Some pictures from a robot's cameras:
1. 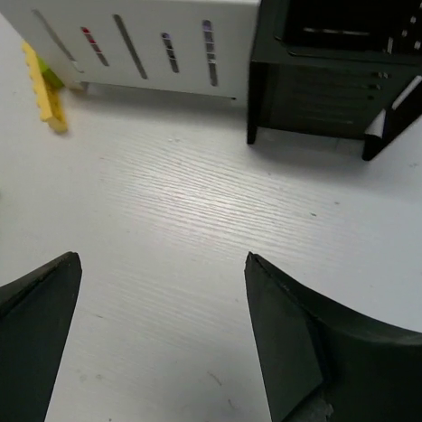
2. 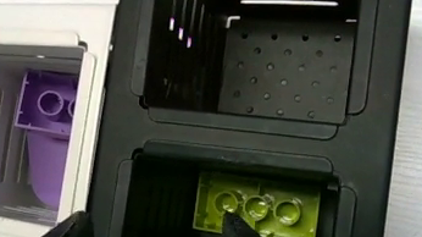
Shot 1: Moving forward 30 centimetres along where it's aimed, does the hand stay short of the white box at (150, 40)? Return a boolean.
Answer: False
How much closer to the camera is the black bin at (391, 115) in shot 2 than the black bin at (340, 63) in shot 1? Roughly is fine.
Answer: 3 centimetres.
